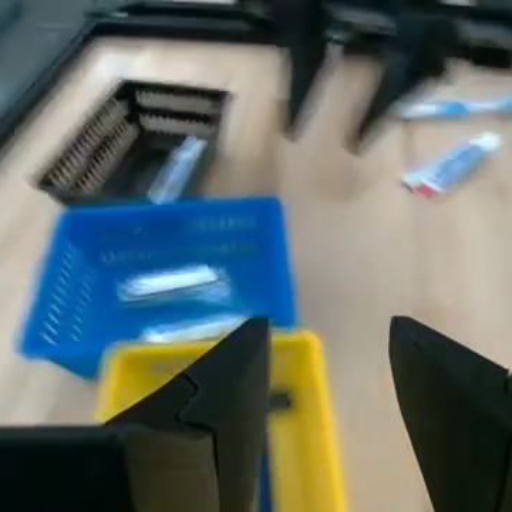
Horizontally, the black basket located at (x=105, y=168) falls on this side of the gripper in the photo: left
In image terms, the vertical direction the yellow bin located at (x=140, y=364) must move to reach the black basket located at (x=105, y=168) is up.
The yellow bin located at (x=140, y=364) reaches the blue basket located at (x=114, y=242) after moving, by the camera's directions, 0.045 m to the left, 0.070 m up and 0.081 m forward.
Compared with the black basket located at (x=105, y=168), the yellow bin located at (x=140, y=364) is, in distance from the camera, closer.
